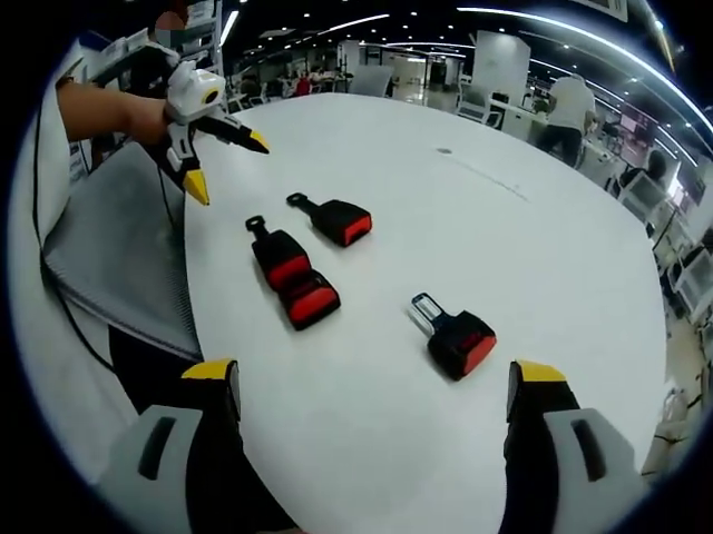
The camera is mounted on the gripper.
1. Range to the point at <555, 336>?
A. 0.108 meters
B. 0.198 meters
B
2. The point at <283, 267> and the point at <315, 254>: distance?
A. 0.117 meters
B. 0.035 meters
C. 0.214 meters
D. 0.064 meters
D
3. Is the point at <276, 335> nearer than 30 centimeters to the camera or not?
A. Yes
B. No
A
